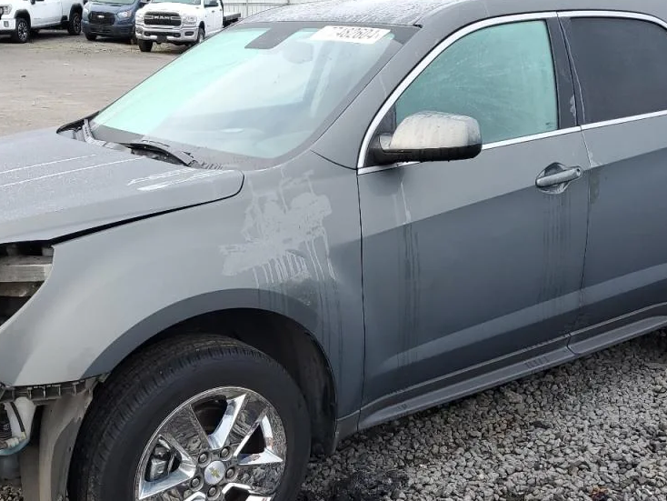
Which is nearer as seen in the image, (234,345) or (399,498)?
(234,345)

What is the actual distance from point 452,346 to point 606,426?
3.66 ft

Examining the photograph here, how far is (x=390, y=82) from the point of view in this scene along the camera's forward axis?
3.48 meters

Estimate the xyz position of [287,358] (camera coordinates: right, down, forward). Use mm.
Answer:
(-163, 384, 3354)

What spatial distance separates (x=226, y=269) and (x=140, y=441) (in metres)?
0.59

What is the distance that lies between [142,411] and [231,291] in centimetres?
46

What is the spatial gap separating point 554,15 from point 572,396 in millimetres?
1807

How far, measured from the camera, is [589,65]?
4149mm

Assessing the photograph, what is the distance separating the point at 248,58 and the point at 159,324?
1586mm

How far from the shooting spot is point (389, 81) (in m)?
3.48

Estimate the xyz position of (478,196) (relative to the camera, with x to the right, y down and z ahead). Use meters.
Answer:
(0.54, -0.20, 3.60)

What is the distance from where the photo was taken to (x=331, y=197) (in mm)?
3248

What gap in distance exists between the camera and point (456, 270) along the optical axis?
11.7 ft

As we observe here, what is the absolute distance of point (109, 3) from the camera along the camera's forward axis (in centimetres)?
2871

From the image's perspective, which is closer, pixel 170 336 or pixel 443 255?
pixel 170 336

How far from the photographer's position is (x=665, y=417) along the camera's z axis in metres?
4.44

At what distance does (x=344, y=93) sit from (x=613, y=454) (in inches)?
76.3

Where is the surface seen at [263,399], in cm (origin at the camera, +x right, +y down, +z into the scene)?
(-23, 49, 311)

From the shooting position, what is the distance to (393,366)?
3.49m

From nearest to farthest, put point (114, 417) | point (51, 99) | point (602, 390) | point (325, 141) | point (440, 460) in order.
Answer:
1. point (114, 417)
2. point (325, 141)
3. point (440, 460)
4. point (602, 390)
5. point (51, 99)

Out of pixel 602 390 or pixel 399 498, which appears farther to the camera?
pixel 602 390

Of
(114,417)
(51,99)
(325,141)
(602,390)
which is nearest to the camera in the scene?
(114,417)

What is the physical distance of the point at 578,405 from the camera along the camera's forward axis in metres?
4.57
